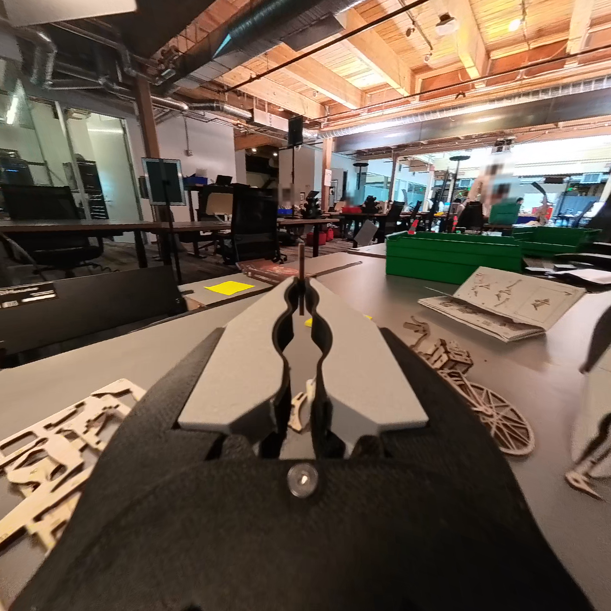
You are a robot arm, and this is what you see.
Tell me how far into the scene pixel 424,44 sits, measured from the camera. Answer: Roughly 4.29 m.
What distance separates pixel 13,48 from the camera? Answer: Roughly 3.00 m.
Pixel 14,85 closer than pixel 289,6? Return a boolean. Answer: False
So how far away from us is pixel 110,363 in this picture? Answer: Roughly 0.29 m.
